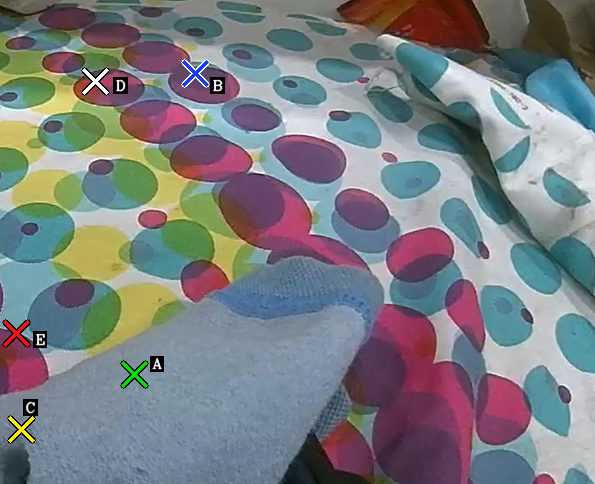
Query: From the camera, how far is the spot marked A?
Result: ~8.8 cm
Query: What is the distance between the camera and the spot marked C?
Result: ~7.5 cm
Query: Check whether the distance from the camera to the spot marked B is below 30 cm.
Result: yes
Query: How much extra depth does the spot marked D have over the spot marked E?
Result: ~8.4 cm
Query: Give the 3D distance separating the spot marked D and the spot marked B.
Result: ~4.4 cm
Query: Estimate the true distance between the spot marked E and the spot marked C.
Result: ~6.0 cm
